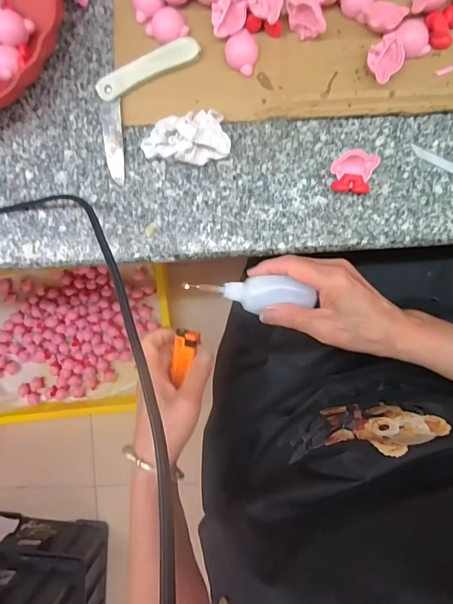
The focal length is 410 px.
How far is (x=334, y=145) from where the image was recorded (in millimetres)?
347

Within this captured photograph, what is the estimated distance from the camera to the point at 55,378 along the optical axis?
3.852 ft

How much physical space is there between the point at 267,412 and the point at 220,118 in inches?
11.36

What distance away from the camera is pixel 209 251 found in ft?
1.206

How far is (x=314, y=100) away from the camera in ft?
1.115

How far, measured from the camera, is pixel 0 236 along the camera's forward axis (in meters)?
0.390

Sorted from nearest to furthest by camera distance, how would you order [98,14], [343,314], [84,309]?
1. [343,314]
2. [98,14]
3. [84,309]

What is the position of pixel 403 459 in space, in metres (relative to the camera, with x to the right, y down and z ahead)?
(0.115, 0.102, 0.266)

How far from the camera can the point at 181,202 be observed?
0.366 metres

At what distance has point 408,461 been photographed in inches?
10.44

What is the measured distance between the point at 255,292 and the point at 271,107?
0.163m

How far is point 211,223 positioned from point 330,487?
229 mm

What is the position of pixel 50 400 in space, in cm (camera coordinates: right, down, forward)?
(-49.8, 27.5, 118.3)

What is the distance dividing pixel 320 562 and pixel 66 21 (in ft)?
1.525

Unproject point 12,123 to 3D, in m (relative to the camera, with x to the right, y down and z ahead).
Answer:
(-0.202, -0.169, 0.381)

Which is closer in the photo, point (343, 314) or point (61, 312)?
point (343, 314)

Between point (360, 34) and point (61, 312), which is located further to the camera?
point (61, 312)

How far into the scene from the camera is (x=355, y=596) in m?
0.199

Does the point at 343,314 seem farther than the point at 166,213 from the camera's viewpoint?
No

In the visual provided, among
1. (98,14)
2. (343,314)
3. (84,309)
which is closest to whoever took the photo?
(343,314)

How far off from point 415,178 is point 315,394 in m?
0.228

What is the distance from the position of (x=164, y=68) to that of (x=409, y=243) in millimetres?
263

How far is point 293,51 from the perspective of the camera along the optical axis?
1.112ft
